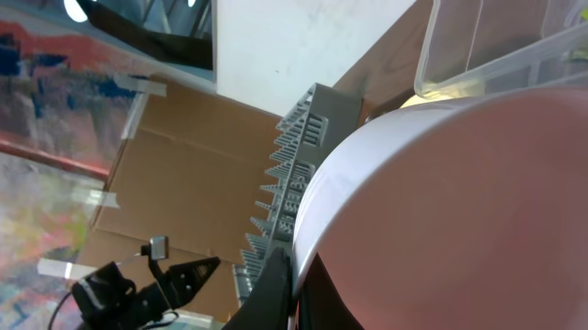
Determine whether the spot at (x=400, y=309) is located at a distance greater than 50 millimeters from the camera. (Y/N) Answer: Y.
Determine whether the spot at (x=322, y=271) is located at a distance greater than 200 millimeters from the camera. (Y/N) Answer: N.
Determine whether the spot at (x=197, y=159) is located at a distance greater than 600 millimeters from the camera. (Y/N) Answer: Y.
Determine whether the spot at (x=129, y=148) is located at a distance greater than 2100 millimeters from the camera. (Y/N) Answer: N.
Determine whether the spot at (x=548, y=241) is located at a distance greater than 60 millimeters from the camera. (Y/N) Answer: Y.
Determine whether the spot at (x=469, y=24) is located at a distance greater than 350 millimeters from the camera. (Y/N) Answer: N.
